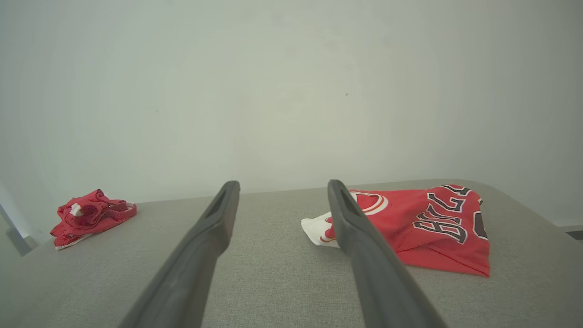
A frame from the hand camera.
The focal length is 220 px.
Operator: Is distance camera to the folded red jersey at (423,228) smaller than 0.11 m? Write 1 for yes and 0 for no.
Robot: 0
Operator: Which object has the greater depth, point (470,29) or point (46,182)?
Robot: point (46,182)
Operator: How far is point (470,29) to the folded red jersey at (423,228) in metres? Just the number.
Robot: 0.503
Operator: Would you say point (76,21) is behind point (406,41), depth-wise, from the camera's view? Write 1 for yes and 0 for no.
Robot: 1
